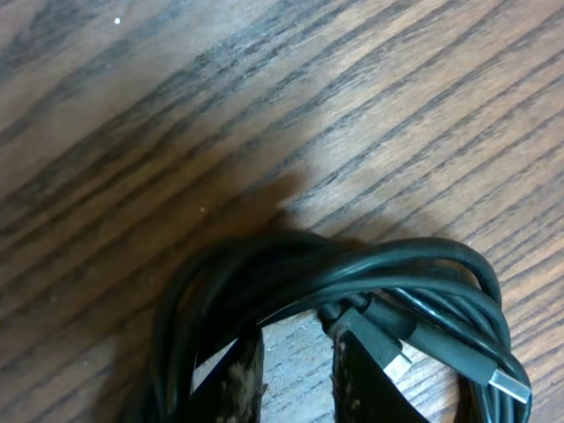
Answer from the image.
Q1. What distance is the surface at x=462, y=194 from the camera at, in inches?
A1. 4.3 in

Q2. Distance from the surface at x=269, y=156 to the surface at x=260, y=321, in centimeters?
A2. 4.2 cm

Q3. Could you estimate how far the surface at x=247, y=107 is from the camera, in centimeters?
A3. 9.3 cm

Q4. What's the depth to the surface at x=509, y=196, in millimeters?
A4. 111 mm

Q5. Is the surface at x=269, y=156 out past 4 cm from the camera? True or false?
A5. true

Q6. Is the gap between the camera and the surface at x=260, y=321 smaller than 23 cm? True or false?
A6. true

